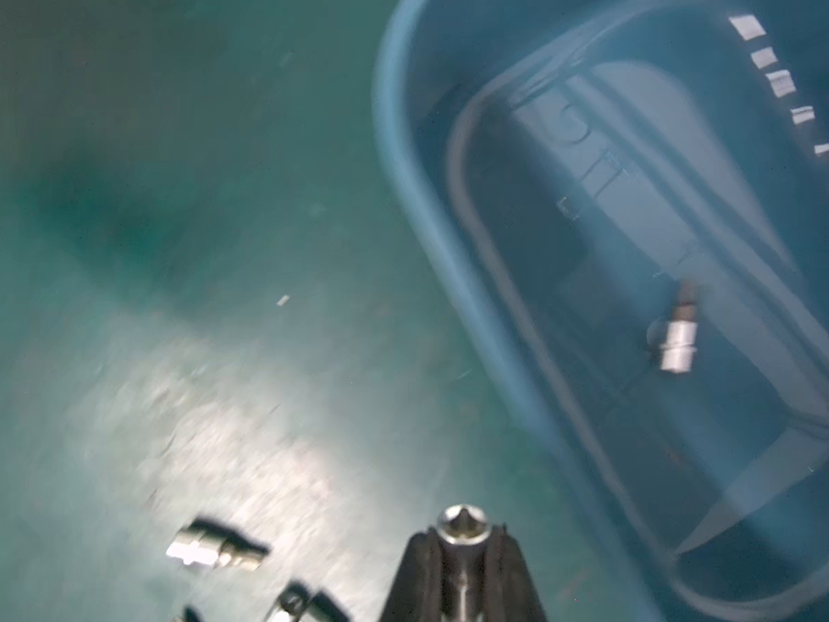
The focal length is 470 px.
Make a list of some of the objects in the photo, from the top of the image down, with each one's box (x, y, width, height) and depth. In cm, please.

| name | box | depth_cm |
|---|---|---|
| silver socket bit | [647, 279, 50, 95] | 18.2 |
| silver socket bit | [166, 524, 100, 46] | 18.9 |

